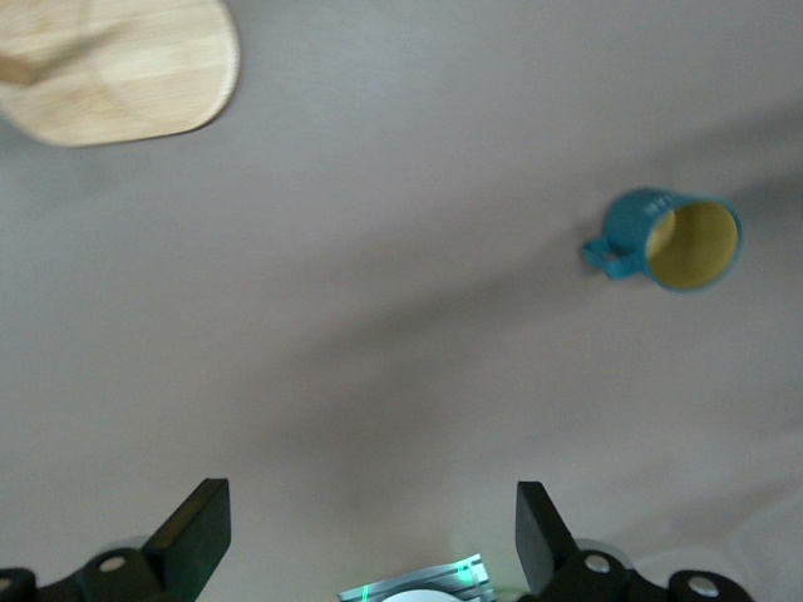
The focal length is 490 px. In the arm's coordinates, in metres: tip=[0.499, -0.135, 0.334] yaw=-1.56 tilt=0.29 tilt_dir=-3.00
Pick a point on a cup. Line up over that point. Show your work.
Cup: pixel (670, 238)
Where the gripper would land: (380, 242)
Gap right in the image ≈ 0.282 m
Gap up in the image ≈ 0.003 m
Image right, in the arm's axes = (cos(yaw), sin(yaw)) = (cos(-1.56), sin(-1.56)) = (0.011, -1.000)
Image up, in the arm's axes = (-sin(yaw), cos(yaw)) = (1.000, 0.011)
Move = gap right × image right + gap up × image up = 0.282 × (0.011, -1.000) + 0.003 × (1.000, 0.011) = (0.006, -0.282) m
New position = tip + move = (0.499, -0.135) + (0.006, -0.282) = (0.505, -0.417) m
Length of the move = √(0.006² + (-0.282)²) = 0.282 m
Already lined up (within 0.02 m)? 0.282 ≥ 0.02, so no
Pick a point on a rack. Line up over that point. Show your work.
Rack: pixel (127, 70)
Where the gripper would land: (380, 242)
Gap right in the image ≈ -0.215 m
Gap up in the image ≈ 0.159 m
Image right, in the arm's axes = (cos(yaw), sin(yaw)) = (cos(-1.56), sin(-1.56)) = (0.011, -1.000)
Image up, in the arm's axes = (-sin(yaw), cos(yaw)) = (1.000, 0.011)
Move = gap right × image right + gap up × image up = -0.215 × (0.011, -1.000) + 0.159 × (1.000, 0.011) = (0.157, 0.217) m
New position = tip + move = (0.499, -0.135) + (0.157, 0.217) = (0.656, 0.082) m
Length of the move = √(0.157² + 0.217²) = 0.268 m
Already lined up (within 0.02 m)? 0.268 ≥ 0.02, so no
